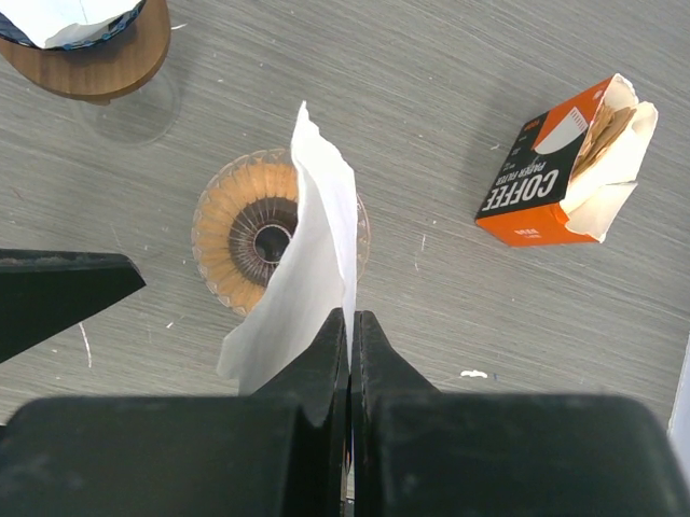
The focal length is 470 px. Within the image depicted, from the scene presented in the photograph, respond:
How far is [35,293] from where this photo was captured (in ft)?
0.42

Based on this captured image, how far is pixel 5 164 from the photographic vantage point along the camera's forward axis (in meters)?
0.40

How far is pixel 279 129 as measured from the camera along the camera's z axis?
0.45 m

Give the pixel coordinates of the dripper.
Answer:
[242, 231]

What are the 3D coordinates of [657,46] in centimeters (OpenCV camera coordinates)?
(39.4, -26.7, 57.2)

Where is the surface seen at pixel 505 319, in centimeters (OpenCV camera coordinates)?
(17.6, 6.7, 50.4)

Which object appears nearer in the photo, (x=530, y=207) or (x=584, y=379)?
(x=530, y=207)

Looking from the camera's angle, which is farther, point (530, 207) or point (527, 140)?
point (527, 140)

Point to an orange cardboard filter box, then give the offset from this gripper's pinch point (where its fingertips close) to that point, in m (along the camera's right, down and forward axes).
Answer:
(546, 183), offset (0.173, -0.085, 0.251)

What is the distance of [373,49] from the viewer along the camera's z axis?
480mm

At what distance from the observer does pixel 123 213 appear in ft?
1.36

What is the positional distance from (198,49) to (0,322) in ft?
1.24

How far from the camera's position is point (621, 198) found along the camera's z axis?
0.39 meters

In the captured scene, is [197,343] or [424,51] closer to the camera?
[197,343]

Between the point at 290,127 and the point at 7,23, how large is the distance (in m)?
0.26

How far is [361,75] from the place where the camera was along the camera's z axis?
475mm

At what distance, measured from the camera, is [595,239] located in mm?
383

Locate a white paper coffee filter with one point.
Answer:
(313, 248)

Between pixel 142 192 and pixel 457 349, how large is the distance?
344 mm

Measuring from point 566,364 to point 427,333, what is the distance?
6.98 inches
